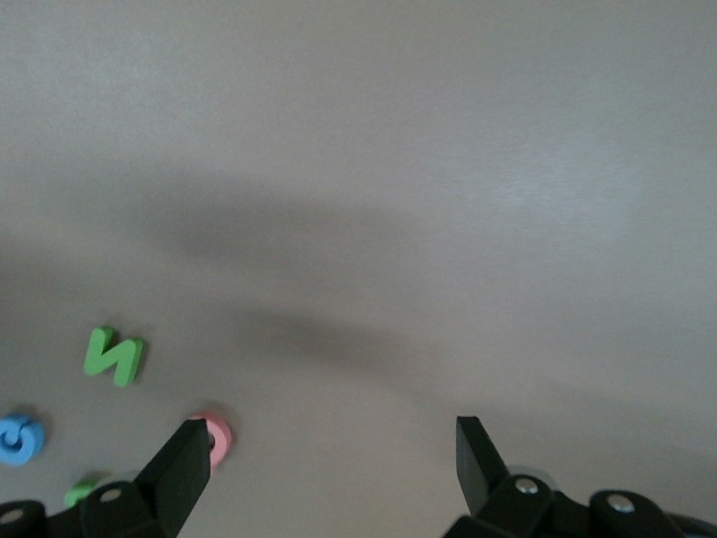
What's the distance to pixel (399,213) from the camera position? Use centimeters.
Estimated at 24.8 centimeters.
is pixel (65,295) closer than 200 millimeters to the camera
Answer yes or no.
No.
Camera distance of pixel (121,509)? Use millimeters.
Around 99 millimeters.
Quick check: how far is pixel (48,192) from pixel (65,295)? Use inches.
approx 2.5 inches
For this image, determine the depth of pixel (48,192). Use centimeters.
I'd say 26.0 centimeters.
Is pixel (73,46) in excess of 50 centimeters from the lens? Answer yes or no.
No.
